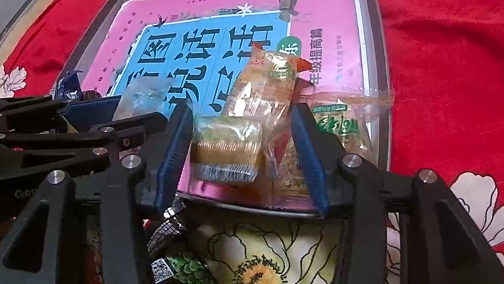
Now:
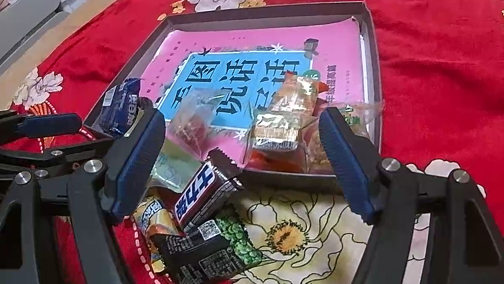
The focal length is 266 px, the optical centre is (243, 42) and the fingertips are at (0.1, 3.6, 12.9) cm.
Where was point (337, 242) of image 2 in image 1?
out of view
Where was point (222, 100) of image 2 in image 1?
[175, 87]
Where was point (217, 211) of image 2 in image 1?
[167, 247]
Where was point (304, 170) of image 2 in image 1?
[276, 200]
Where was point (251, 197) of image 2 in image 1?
[212, 224]
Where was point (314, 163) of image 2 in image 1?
[288, 190]
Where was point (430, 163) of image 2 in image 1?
[459, 176]
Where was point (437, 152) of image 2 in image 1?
[467, 158]
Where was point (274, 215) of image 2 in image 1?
[242, 249]
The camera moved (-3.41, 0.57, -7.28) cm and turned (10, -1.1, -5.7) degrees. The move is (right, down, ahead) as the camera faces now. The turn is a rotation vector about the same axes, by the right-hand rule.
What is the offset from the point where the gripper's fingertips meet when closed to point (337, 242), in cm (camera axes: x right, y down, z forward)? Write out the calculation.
Same point in image 1: out of view, so can't triangulate
Depth by eye ≈ 13.2 cm
Right of the camera ≈ 6.3 cm
Down from the camera ≈ 13.4 cm
Offset = (right, down, depth) - fingertips = (6.3, 13.4, 13.2) - (0.1, 3.6, 12.9) = (6.2, 9.8, 0.3) cm
Is that point where the fingertips would close? no
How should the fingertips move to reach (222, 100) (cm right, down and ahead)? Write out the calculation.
Same point in image 1: (175, 87)
Lens distortion: small
Without the rotation = (175, 87) rotated by (-10, 1.1, 5.7) degrees = (171, 129)
Shift in x = 171 - 222 = -51 px
Pixels from centre = 171 - 243 = -72 px
Depth = (focal length · move right - pixels from centre · move ahead) / shift = (266 · (-3.41) - (-72) · (-7.28)) / (-51) = (-907.06 - 524.16) / (-51) = -1431.22 / (-51) = 28.1 cm
Right of the camera = (x - centre x) · depth / focal length = (222 - 243) · 28.1 / 266 = -2.2 cm
Down from the camera = (y - centre y) · depth / focal length = (100 - 42) · 28.1 / 266 = 6.1 cm
Offset = (right, down, depth) - fingertips = (-2.2, 6.1, 28.1) - (0.1, 3.6, 12.9) = (-2.3, 2.5, 15.2) cm
Is that point where the fingertips would close? no
